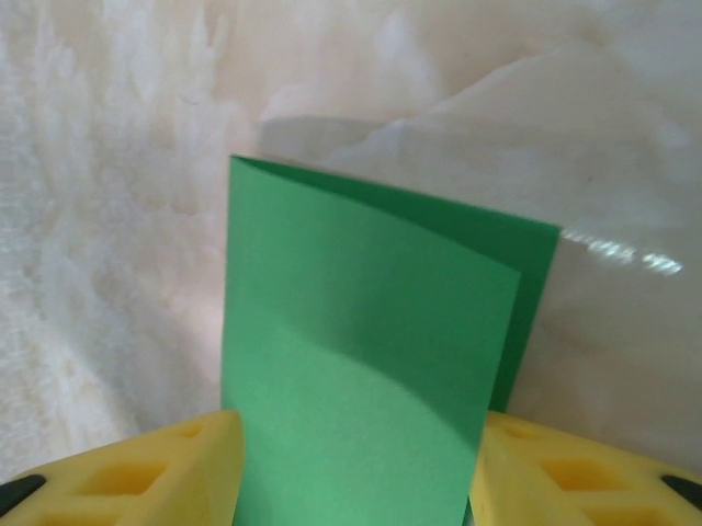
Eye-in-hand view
What's the camera depth reading for the bright green paper sheet at pixel <381, 301> (cm)?

Roughly 11.0 cm

Calculate the gripper-frame translation, excluding approach, that aligns the gripper with the bright green paper sheet at pixel <381, 301>. Answer in cm.

0.7 cm right, 1.6 cm up

